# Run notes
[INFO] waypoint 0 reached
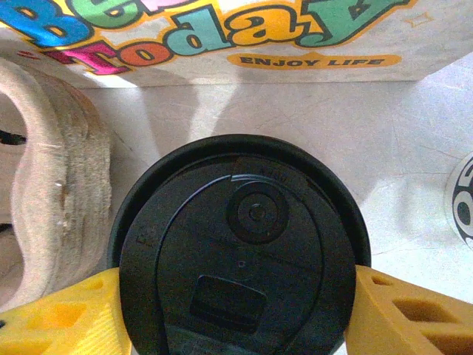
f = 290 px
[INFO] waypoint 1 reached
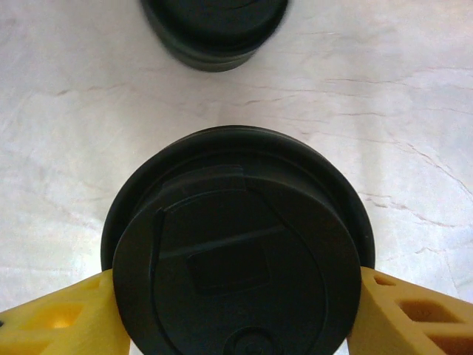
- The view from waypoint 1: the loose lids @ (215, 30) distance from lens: 14.8 cm
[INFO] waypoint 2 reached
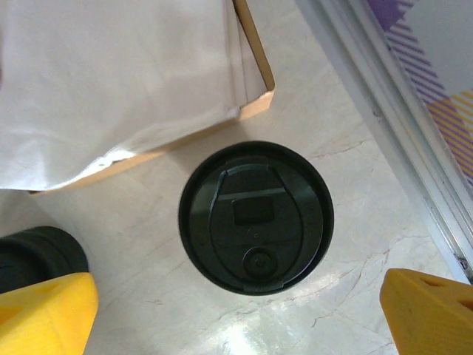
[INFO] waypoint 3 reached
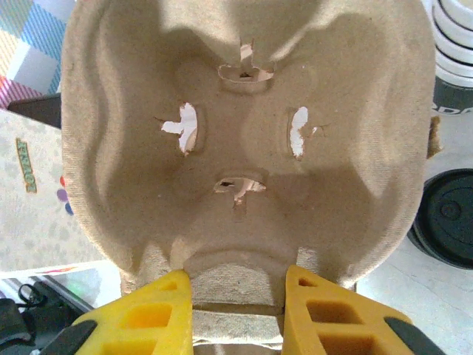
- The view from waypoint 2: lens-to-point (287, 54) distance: 26.7 cm
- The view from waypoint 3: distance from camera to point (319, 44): 10.1 cm
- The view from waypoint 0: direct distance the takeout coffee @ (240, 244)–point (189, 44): 7.7 cm
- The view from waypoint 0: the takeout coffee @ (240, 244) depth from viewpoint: 8.3 cm
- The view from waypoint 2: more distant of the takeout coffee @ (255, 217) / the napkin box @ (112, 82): the napkin box
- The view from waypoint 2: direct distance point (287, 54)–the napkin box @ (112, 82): 15.8 cm
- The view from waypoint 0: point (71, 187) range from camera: 10.8 cm
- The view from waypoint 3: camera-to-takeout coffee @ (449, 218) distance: 25.1 cm
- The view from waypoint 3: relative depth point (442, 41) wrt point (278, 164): 9.7 cm
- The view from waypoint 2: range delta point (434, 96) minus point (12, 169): 7.4 cm
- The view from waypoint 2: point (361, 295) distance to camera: 27.3 cm
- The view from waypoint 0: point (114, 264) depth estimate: 9.7 cm
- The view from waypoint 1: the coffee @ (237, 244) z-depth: 7.6 cm
